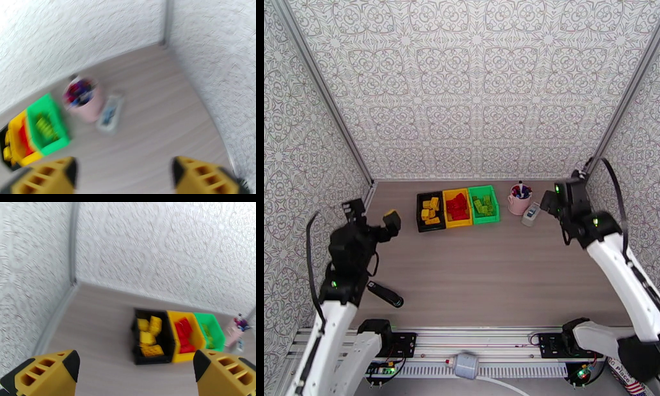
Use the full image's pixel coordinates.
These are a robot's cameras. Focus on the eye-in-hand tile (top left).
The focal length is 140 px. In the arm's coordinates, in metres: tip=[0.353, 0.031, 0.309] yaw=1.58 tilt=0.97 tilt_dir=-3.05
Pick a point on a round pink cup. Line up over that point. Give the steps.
Round pink cup: at (88, 107)
Spot straight below the gripper: (141, 164)
Gap right in the picture ≈ -0.133 m
Gap up in the picture ≈ 0.147 m
Picture right, in the arm's axes = (cos(yaw), sin(yaw)) = (cos(1.58), sin(1.58)) = (-0.009, 1.000)
Picture up, in the arm's axes = (-sin(yaw), cos(yaw)) = (-1.000, -0.009)
Move = gap right * picture right + gap up * picture up = -0.133 * (-0.009, 1.000) + 0.147 * (-1.000, -0.009) = (-0.146, -0.134) m
Goal = tip + move = (0.353, 0.031) + (-0.146, -0.134) = (0.207, -0.103) m
Length of the move = sqrt((-0.146)^2 + (-0.134)^2) = 0.198 m
Lined up already (within 0.02 m)? 0.198 >= 0.02, so no
